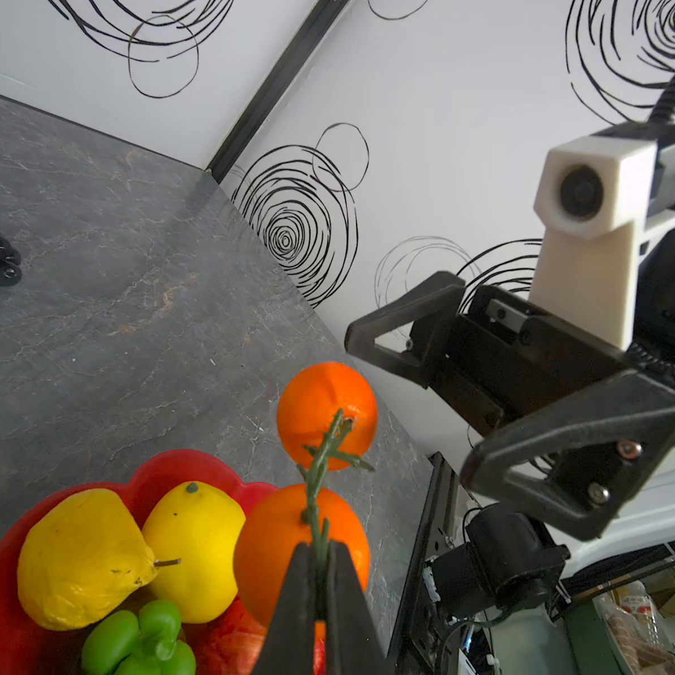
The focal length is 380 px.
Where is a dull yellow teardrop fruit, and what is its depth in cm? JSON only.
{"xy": [87, 558], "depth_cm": 16.8}
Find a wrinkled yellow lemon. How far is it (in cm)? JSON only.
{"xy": [196, 518], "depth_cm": 21.0}
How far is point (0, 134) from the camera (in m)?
0.406
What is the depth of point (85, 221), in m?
0.418
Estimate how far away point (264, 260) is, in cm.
71.4
